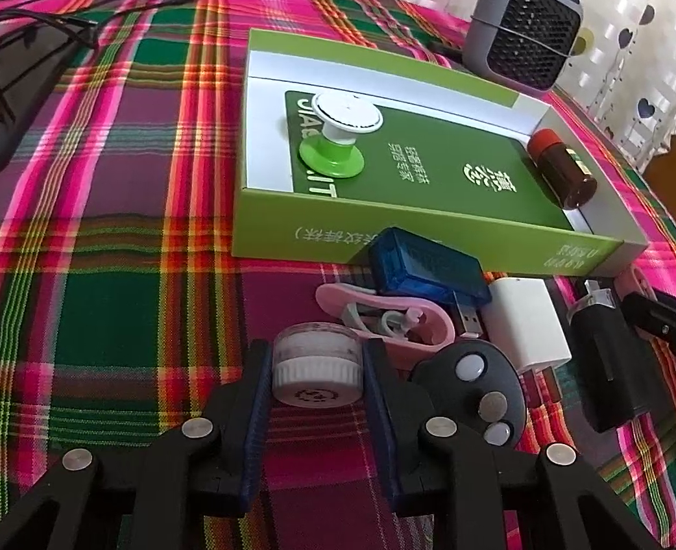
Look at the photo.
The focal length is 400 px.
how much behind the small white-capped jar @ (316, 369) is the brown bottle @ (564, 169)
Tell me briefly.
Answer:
About 5.0 inches further away.
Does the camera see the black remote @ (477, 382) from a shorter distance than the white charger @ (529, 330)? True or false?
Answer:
true
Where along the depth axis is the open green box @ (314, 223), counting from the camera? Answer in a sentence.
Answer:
Its depth is about 5.3 inches.
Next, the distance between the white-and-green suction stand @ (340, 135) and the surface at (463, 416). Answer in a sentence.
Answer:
I'd say 5.0 inches.
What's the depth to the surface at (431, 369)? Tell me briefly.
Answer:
Depth: 4.9 inches.
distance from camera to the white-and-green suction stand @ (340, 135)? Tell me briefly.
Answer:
About 6.8 inches from the camera.
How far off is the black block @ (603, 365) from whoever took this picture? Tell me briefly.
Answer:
About 5.9 inches from the camera.
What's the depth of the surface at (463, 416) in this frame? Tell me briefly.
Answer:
Roughly 4.8 inches from the viewpoint.
